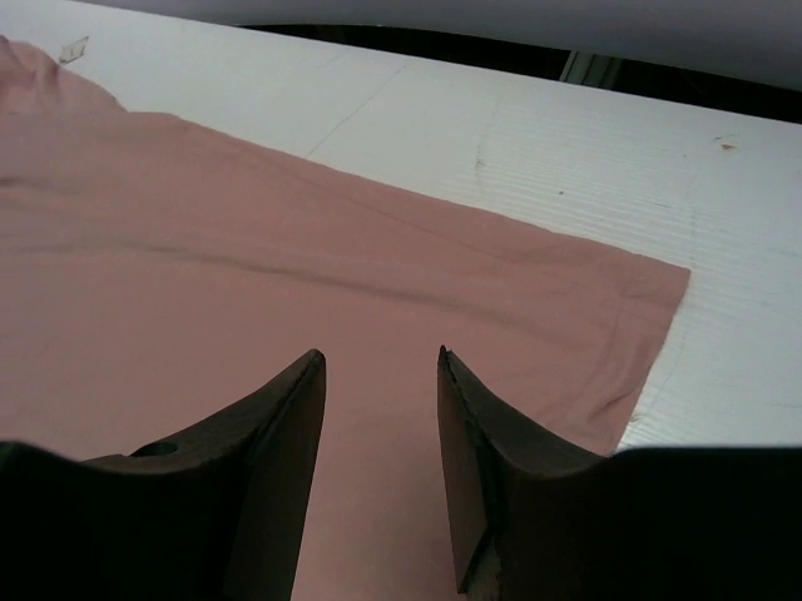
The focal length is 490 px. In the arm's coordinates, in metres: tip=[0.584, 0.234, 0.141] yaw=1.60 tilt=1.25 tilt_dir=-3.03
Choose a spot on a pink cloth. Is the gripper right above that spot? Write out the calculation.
Pink cloth: at (179, 257)
Spot straight below the gripper: (440, 415)
Error right in the image ≈ -0.171 m
Error up in the image ≈ 0.107 m
Image right, in the arm's axes = (cos(yaw), sin(yaw)) = (cos(1.60), sin(1.60)) = (-0.029, 1.000)
Image up, in the arm's axes = (-sin(yaw), cos(yaw)) = (-1.000, -0.029)
Move = error right * image right + error up * image up = -0.171 * (-0.029, 1.000) + 0.107 * (-1.000, -0.029) = (-0.102, -0.174) m
New position = tip + move = (0.584, 0.234) + (-0.102, -0.174) = (0.482, 0.060) m
Length of the move = sqrt((-0.102)^2 + (-0.174)^2) = 0.202 m
Lined up (within 0.02 m)? 0.202 >= 0.02, so no
